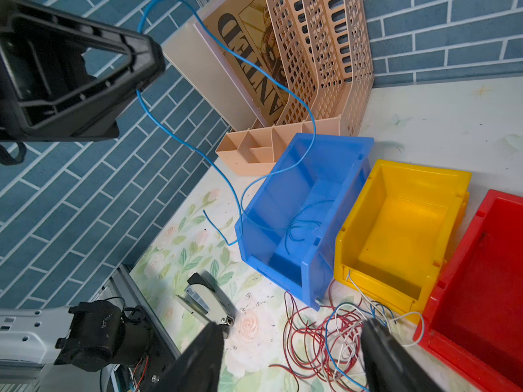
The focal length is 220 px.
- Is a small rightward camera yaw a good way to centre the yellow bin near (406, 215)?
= yes
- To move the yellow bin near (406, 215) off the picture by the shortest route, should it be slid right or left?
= right
